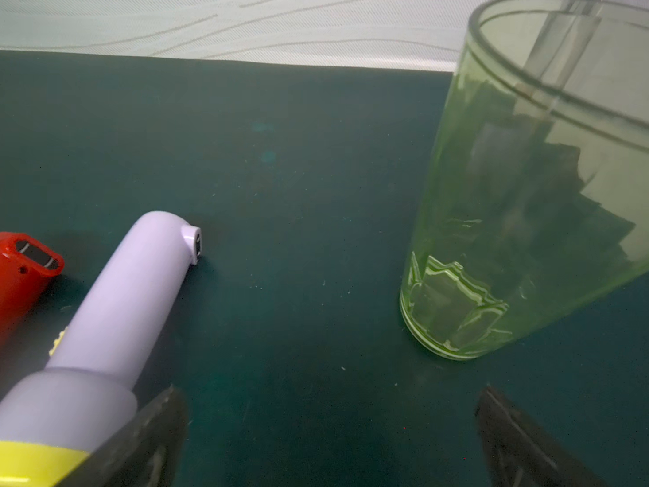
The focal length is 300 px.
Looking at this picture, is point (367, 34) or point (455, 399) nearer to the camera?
point (455, 399)

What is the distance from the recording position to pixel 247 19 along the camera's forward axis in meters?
0.362

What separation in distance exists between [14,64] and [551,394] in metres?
0.579

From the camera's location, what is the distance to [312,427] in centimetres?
15.0

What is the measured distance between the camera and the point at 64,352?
0.412ft

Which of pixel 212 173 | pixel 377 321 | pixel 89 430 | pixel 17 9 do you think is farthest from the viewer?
pixel 17 9

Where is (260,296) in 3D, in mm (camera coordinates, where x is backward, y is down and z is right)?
(-189, 31, -40)

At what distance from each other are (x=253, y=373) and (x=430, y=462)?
96 millimetres

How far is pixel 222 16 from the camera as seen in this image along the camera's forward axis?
358 mm

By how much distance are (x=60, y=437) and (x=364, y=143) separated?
0.904 feet

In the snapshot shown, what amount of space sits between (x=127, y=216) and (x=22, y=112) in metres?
0.190

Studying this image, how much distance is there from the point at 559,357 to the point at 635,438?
44mm

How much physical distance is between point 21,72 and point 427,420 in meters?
0.506

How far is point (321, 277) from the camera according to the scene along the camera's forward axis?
0.654 feet

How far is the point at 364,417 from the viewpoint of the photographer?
0.153 metres

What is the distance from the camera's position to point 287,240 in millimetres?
215

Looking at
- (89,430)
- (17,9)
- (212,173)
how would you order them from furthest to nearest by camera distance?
(17,9)
(212,173)
(89,430)

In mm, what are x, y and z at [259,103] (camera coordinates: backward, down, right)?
(-325, -143, -71)

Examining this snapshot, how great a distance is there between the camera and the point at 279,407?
0.505 feet

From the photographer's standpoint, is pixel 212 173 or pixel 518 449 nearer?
pixel 518 449

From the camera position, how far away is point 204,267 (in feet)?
0.651

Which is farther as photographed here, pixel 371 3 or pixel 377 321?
pixel 371 3

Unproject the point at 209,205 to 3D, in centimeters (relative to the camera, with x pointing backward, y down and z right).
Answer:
(-23.1, -2.8, -8.9)
